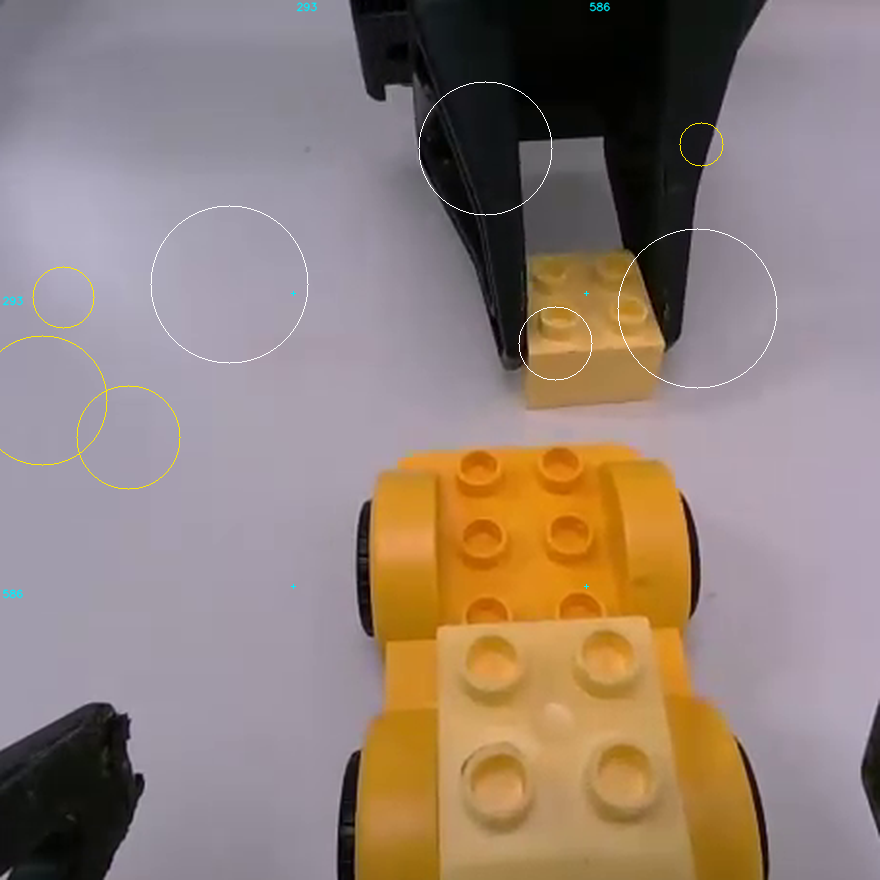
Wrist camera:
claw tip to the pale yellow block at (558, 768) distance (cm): 1
